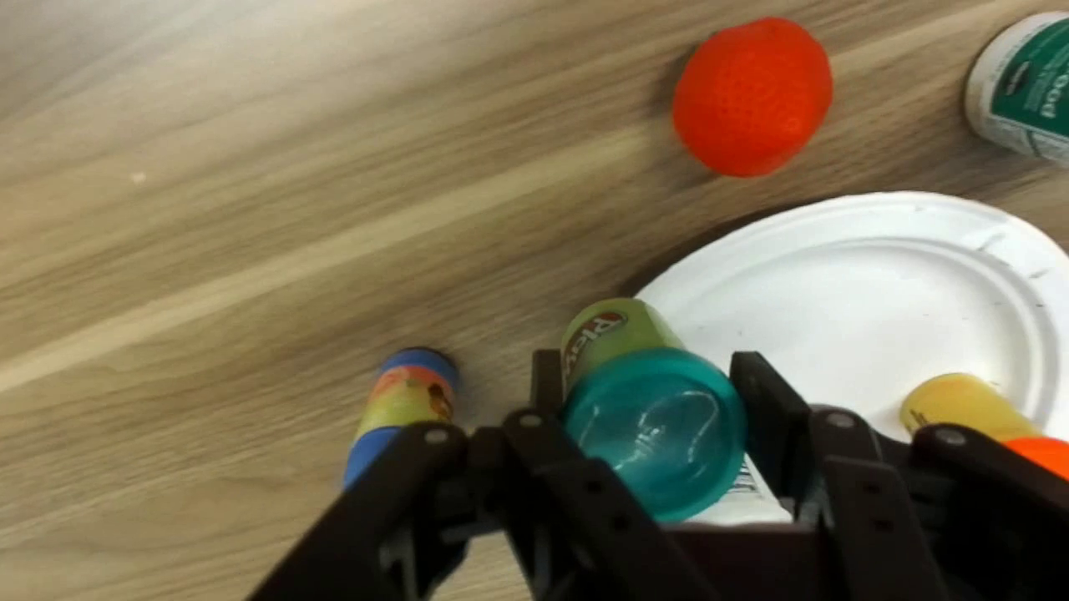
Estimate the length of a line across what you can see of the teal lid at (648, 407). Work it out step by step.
Real size ≈ 4.5 cm
Endpoints: (603, 365), (730, 485)
Size in the image = √((730 − 603)² + (485 − 365)²) = 175 px
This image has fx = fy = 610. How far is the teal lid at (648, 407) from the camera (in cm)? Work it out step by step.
Distance = focal length × real size ÷ size in the image = 610 × 4.5 ÷ 175 = 15.7 cm
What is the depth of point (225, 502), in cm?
28.9
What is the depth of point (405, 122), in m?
0.209
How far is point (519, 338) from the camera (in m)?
0.251
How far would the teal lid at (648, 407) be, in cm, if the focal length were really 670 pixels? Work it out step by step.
Distance = focal length × real size ÷ size in the image = 670 × 4.5 ÷ 175 = 17.2 cm
